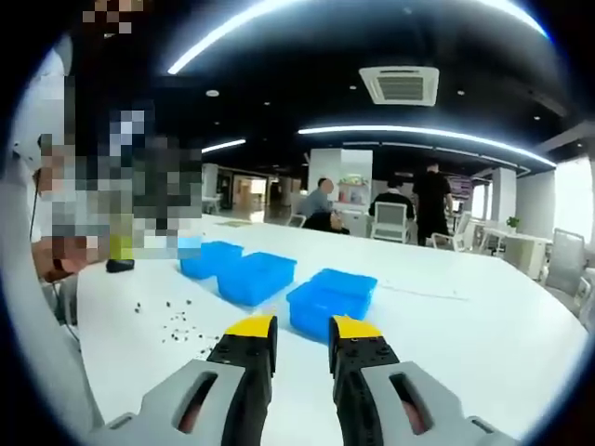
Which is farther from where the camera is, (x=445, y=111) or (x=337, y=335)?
(x=445, y=111)

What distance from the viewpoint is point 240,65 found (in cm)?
180.5

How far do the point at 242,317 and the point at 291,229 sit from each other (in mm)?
889

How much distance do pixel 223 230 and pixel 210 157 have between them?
416.1cm

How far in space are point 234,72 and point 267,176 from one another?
2.80m

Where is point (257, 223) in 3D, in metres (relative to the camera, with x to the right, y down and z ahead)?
(-0.317, -0.008, 1.353)

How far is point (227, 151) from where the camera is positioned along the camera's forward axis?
4372mm

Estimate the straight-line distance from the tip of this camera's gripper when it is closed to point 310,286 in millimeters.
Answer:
243

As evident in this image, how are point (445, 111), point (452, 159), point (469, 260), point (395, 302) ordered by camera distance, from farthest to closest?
point (452, 159) → point (445, 111) → point (469, 260) → point (395, 302)

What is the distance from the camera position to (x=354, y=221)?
9.640 feet

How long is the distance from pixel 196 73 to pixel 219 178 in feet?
9.16

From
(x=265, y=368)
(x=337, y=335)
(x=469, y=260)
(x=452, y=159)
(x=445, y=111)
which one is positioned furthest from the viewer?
(x=452, y=159)

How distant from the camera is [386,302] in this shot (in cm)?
37.5

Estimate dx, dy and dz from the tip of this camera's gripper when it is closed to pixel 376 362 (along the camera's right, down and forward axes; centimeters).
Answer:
(1.7, -0.2, -7.0)

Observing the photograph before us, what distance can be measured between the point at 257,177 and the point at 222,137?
1.41m

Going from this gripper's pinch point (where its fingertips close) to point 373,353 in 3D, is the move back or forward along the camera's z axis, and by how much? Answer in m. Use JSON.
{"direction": "back", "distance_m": 0.063}

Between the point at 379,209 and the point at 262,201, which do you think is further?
the point at 262,201

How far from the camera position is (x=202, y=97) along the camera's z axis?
2478 mm

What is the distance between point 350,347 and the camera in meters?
0.07

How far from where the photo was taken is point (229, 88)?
92.62 inches

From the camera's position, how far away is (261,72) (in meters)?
2.01

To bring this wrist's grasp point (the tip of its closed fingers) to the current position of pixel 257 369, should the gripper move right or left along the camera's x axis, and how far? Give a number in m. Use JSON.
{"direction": "left", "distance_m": 0.028}

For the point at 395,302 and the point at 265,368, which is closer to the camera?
the point at 265,368

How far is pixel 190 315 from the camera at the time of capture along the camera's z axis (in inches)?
10.83

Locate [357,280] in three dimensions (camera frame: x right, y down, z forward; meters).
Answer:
(0.115, 0.118, 0.393)

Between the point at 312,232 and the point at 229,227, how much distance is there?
506 millimetres

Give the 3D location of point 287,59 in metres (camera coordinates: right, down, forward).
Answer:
(-0.184, -1.978, 1.711)
